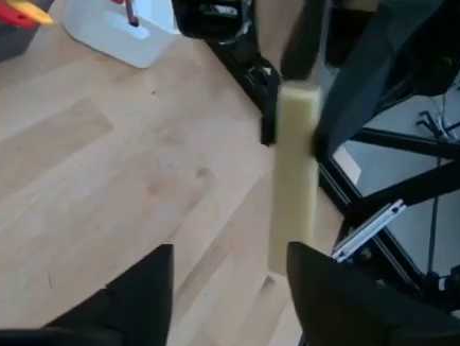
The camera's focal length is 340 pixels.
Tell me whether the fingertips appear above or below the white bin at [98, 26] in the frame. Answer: The fingertips appear below the white bin at [98, 26] in the frame.
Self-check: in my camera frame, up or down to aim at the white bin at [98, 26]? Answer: Camera frame says up.
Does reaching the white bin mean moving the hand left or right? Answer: Hmm, left.
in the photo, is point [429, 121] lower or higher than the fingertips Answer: In the photo, point [429, 121] appears higher than the fingertips.
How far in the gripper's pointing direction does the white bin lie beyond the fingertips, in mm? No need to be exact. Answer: About 359 millimeters, forward only.
